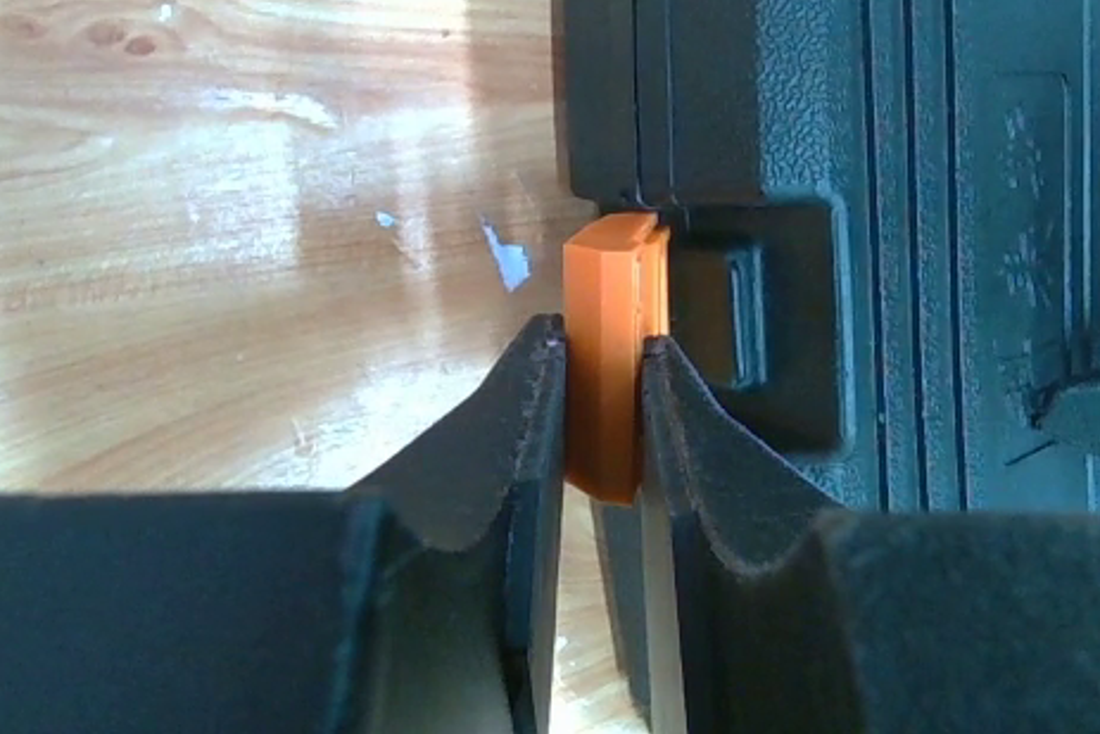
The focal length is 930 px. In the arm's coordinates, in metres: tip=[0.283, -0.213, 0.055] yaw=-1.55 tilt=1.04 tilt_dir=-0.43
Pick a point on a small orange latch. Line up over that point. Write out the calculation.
Small orange latch: pixel (618, 255)
Spot straight below the gripper: (471, 326)
Error right in the image ≈ -0.005 m (measured parallel to the ground, though from here the point appears right of the landing spot)
Error up in the image ≈ 0.016 m
Image right, in the arm's axes = (cos(yaw), sin(yaw)) = (cos(-1.55), sin(-1.55)) = (0.021, -1.000)
Image up, in the arm's axes = (-sin(yaw), cos(yaw)) = (1.000, 0.021)
Move = error right × image right + error up × image up = -0.005 × (0.021, -1.000) + 0.016 × (1.000, 0.021) = (0.016, 0.005) m
Goal = tip + move = (0.283, -0.213) + (0.016, 0.005) = (0.299, -0.208) m
Distance to move = √(0.016² + 0.005²) = 0.017 m
Lined up before moving (within 0.02 m)? 0.017 < 0.02, so yes
